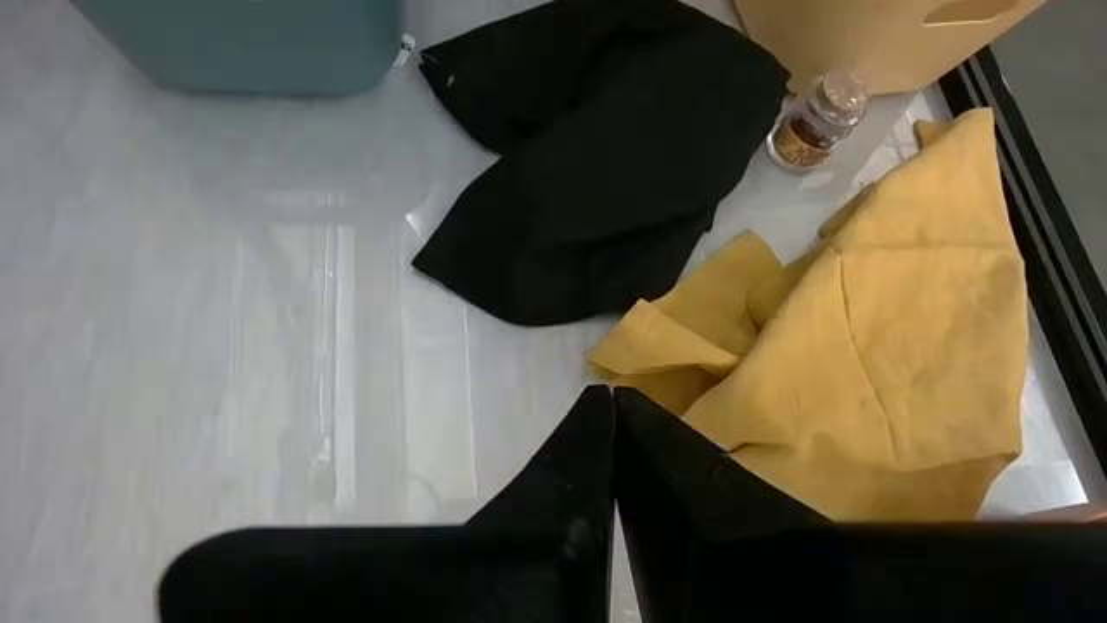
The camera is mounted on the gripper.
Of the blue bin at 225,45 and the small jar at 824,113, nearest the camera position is the blue bin.
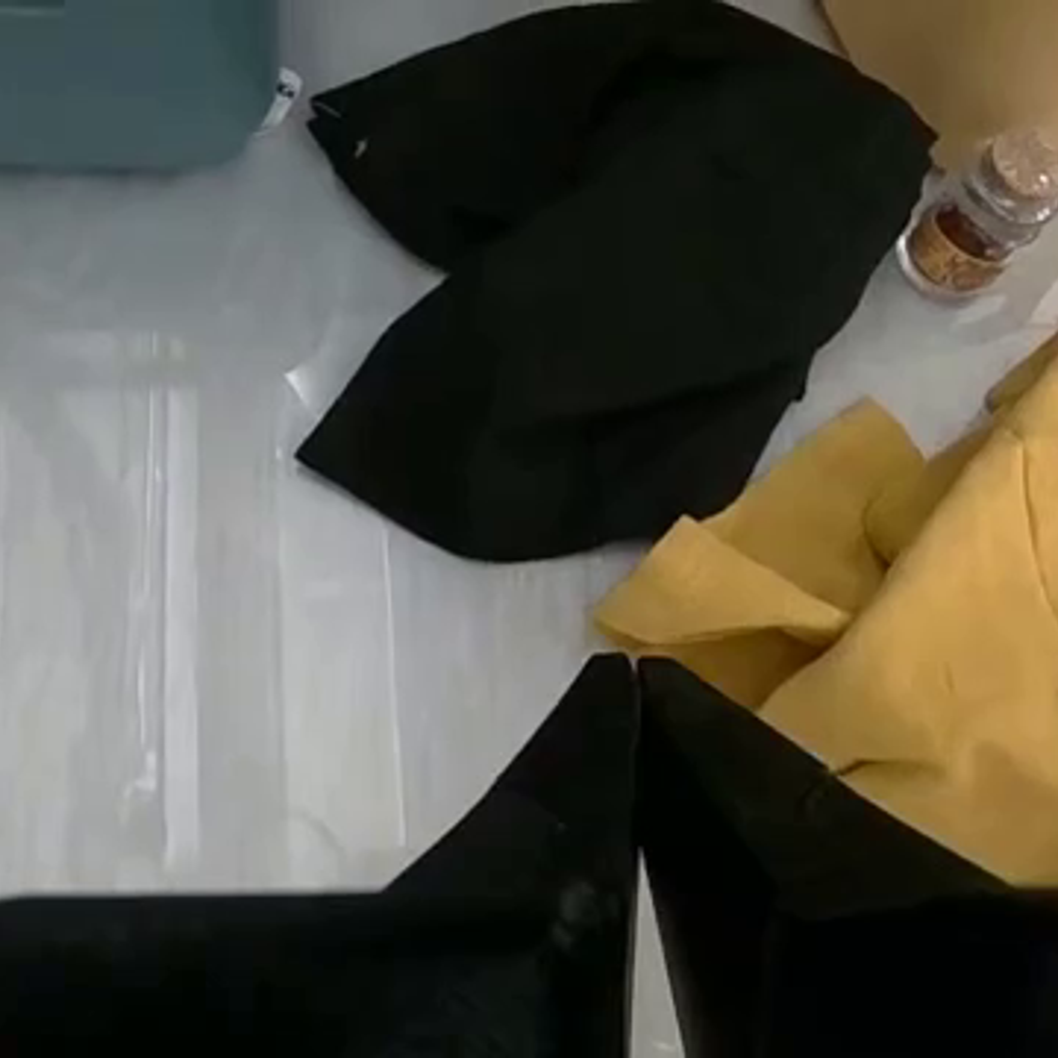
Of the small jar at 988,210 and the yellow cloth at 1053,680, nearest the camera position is the yellow cloth.
